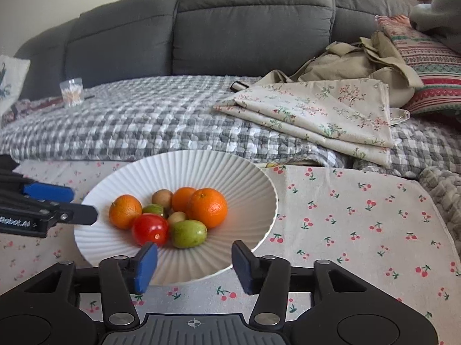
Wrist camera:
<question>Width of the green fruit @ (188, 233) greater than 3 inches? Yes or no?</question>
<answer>no</answer>
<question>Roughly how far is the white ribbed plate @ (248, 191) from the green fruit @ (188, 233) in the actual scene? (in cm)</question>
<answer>That's roughly 8.6 centimetres.</answer>
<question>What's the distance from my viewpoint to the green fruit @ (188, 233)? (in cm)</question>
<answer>The depth is 22.3 centimetres.</answer>
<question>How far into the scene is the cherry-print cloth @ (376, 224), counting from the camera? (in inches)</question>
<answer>The depth is 8.6 inches.</answer>
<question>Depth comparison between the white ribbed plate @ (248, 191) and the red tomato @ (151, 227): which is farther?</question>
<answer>Farther: the white ribbed plate</answer>
